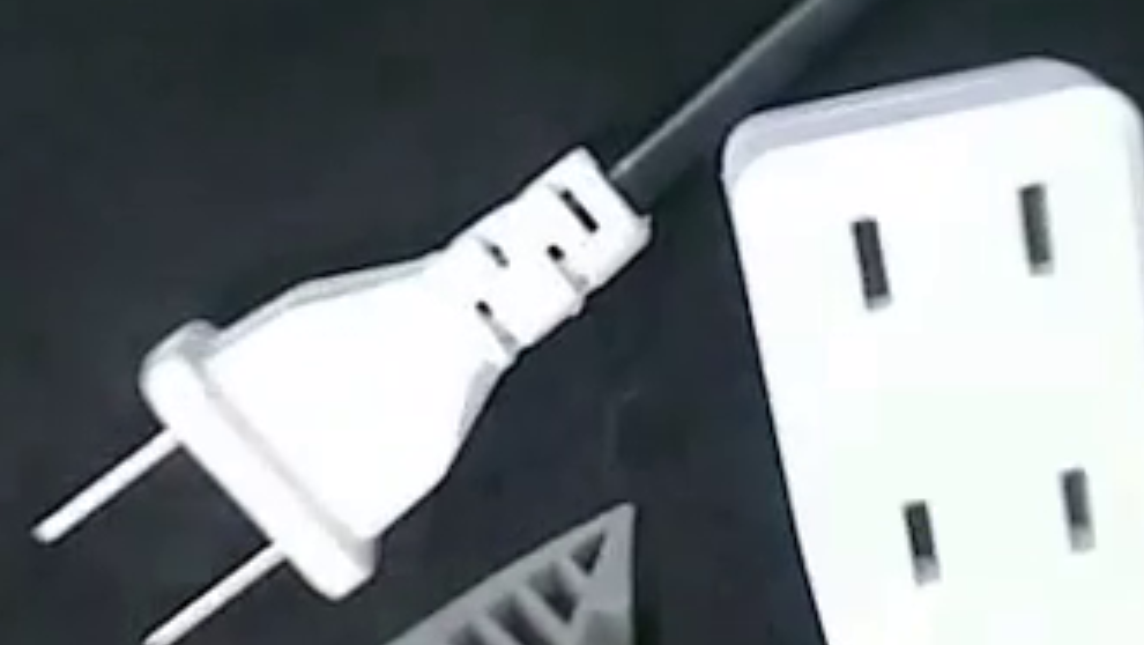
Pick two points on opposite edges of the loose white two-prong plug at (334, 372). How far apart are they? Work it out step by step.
Real span ≈ 2.0 cm
Edge pixels: (259, 309), (448, 466)
Span in pixels = sqrt((448 - 259)^2 + (466 - 309)^2) = 246 px
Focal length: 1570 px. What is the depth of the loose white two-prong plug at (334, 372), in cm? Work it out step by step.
Distance = focal length * real span / span in pixels = 1570 * 2.0 / 246 = 12.8 cm
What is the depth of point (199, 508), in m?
0.139
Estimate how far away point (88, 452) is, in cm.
13.8
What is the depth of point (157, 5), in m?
0.128
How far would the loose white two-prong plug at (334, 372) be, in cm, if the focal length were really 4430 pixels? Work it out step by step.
Distance = focal length * real span / span in pixels = 4430 * 2.0 / 246 = 36.0 cm
